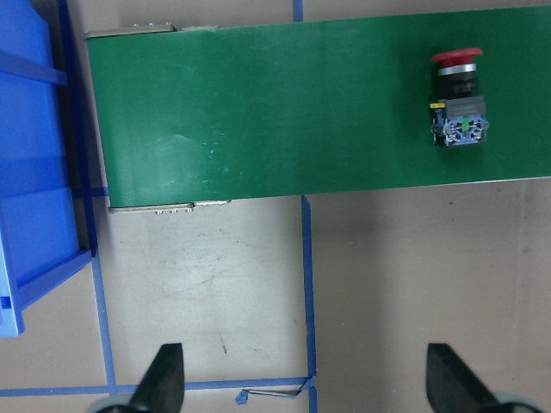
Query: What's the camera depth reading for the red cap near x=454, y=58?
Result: approx. 33.0 centimeters
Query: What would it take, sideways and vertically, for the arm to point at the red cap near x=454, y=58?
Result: 13.2 centimeters right and 16.2 centimeters up
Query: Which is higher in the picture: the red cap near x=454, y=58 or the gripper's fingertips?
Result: the red cap near x=454, y=58
